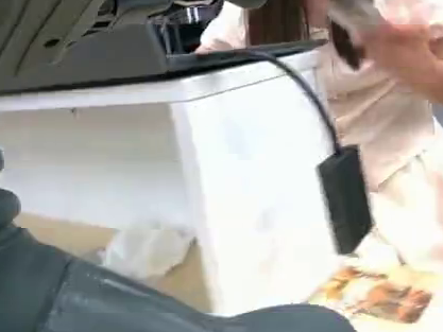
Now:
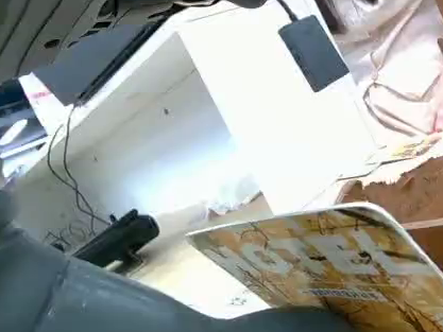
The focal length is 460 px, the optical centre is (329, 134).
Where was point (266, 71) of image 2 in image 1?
[254, 166]
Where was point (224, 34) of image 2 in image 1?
[221, 114]
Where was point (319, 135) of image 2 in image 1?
[288, 247]
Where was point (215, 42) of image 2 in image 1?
[208, 126]
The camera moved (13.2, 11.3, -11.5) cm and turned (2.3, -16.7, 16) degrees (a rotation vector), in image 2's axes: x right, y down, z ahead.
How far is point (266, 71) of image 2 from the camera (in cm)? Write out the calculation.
In image 1: (254, 166)
Lens distortion: small
With the camera's turn undone = (254, 166) rotated by (-2.3, 16.7, -16) degrees = (402, 185)
Disparity in x = 402 - 266 = 136 px
Pixels from centre = 402 - 329 = 73 px
Depth = (focal length × move right - pixels from centre × move ahead) / disparity = (460 × 13.2 - 73 × (-11.5)) / 136 = (6072 - (-839.5)) / 136 = 6911.5 / 136 = 50.8 cm
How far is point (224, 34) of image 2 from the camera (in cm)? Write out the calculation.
In image 1: (221, 114)
Lens distortion: small
With the camera's turn undone = (221, 114) rotated by (-2.3, 16.7, -16) degrees = (357, 144)
Disparity in x = 357 - 224 = 133 px
Pixels from centre = 357 - 329 = 28 px
Depth = (focal length × move right - pixels from centre × move ahead) / disparity = (460 × 13.2 - 28 × (-11.5)) / 133 = (6072 - (-322)) / 133 = 6394 / 133 = 48.1 cm
